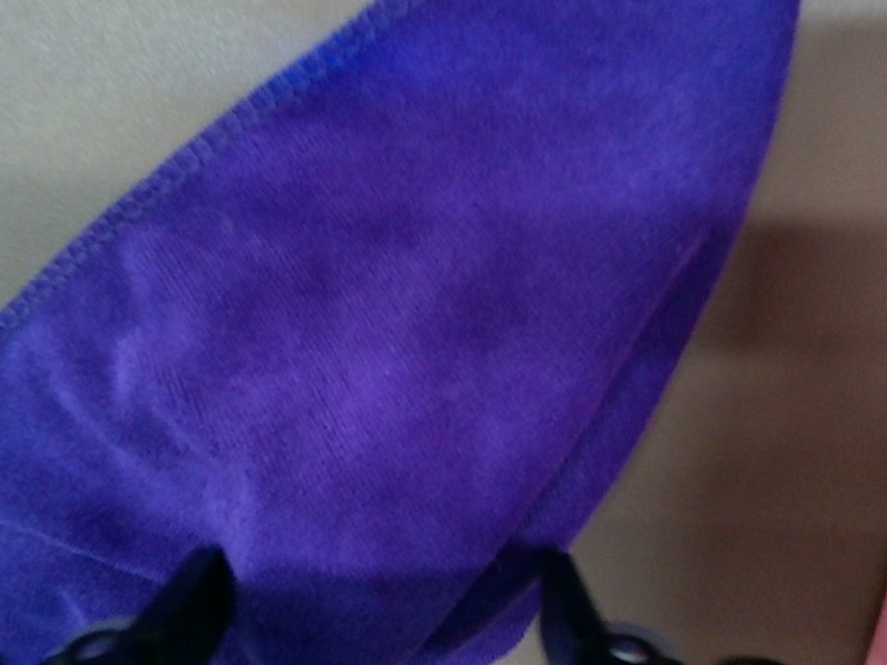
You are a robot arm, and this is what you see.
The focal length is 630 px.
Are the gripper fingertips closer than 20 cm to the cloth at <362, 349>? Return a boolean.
True
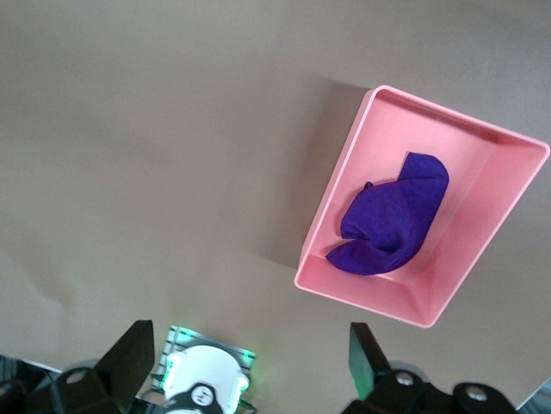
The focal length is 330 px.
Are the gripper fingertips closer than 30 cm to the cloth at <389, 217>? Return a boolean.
False
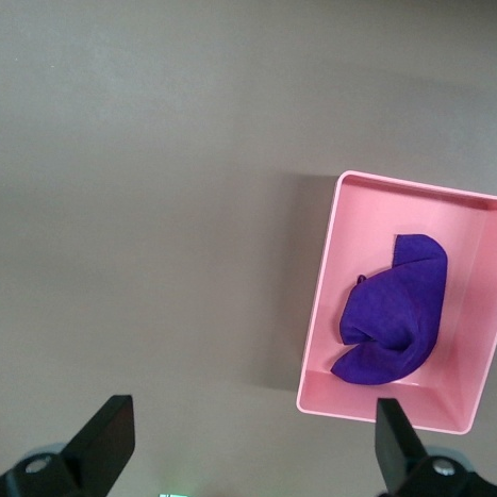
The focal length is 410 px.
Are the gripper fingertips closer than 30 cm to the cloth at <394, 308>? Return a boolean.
False
